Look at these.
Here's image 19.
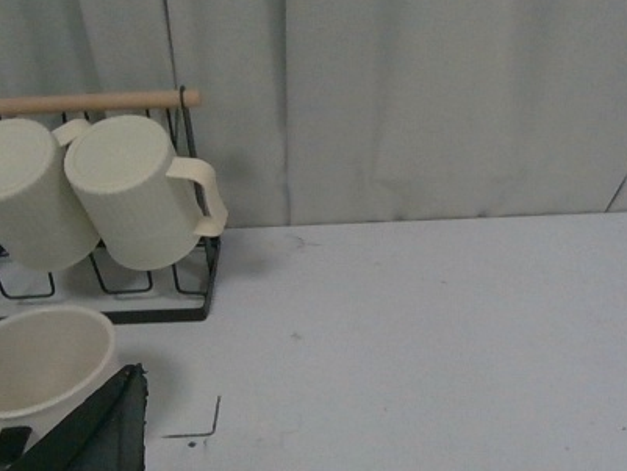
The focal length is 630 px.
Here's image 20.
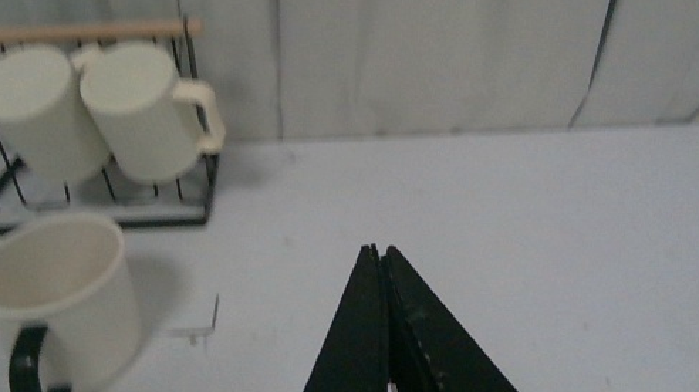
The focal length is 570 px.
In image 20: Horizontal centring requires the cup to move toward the right.
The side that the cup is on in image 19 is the left.
